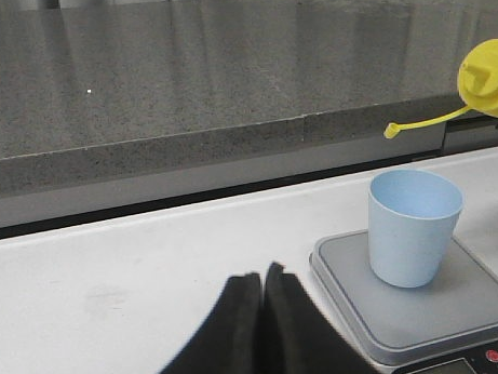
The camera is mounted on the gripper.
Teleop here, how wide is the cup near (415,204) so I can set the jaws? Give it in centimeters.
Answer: 6.6
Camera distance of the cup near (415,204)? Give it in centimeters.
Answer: 46.6
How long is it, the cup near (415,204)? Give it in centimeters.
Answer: 10.0
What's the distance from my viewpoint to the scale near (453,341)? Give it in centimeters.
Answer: 41.7
